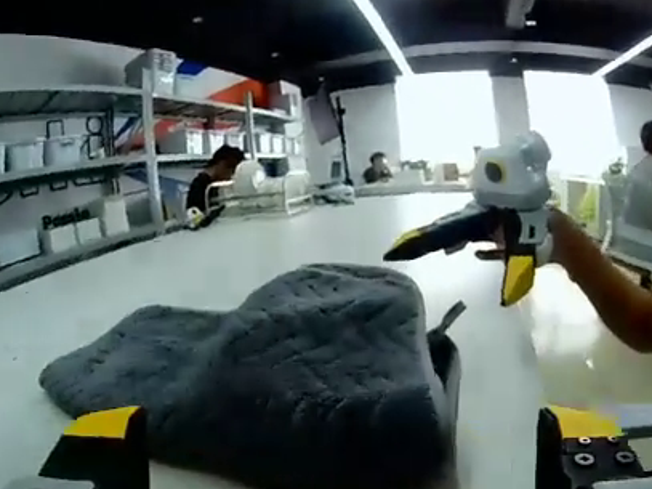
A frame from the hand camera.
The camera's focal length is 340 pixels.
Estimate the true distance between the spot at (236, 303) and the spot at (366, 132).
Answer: About 5.82 meters.
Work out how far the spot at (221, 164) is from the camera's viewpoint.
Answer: About 2.22 meters.
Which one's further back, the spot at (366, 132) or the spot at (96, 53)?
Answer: The spot at (366, 132).
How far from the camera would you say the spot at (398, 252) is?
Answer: About 0.35 meters.
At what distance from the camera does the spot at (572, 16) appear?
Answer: About 2.75 meters.
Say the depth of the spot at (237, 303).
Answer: About 0.42 meters.
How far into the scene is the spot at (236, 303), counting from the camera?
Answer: About 0.42 meters.
